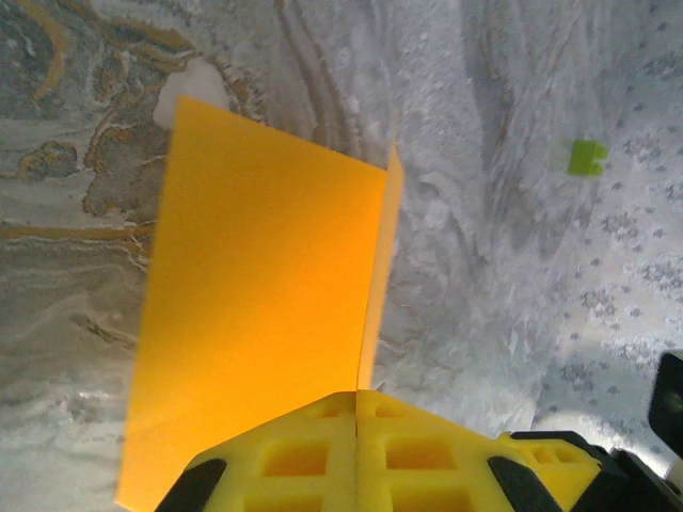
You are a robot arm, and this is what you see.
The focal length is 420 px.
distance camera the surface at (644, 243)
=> 57.2 cm
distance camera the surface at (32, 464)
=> 8.7 cm
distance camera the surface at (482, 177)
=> 23.7 cm
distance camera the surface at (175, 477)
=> 12.1 cm
